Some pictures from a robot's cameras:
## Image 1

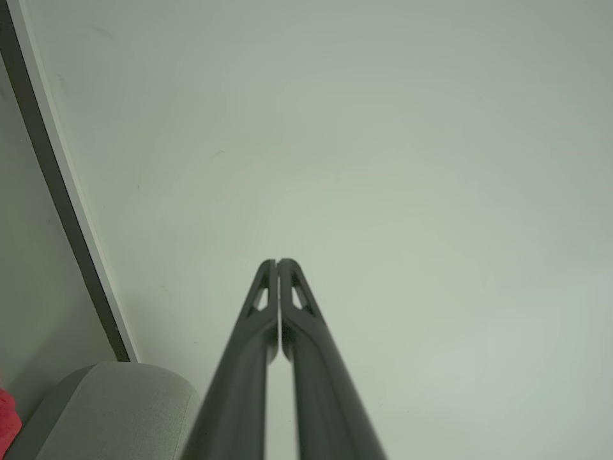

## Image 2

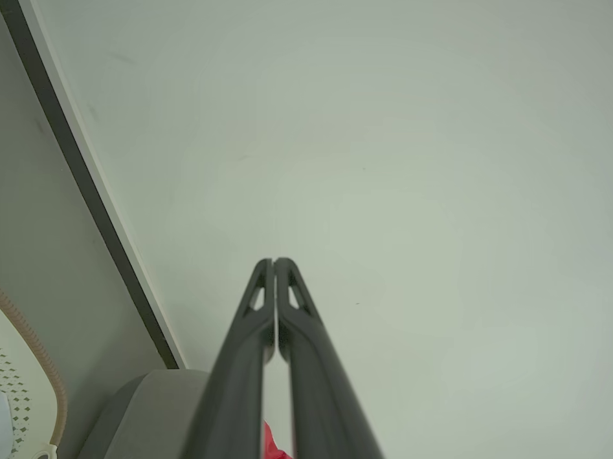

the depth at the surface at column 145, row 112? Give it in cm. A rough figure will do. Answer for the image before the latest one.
roughly 57 centimetres

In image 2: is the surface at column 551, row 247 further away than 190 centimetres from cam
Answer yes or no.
no

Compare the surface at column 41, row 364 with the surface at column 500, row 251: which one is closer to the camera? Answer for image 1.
the surface at column 41, row 364

